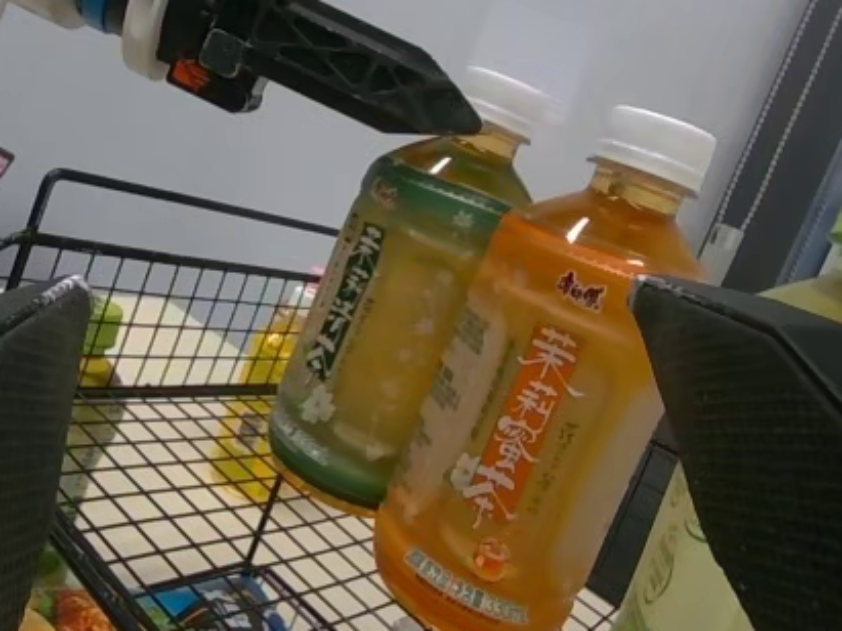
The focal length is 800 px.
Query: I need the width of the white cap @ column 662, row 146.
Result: ~0.016 m
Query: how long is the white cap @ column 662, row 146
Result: ~0.028 m
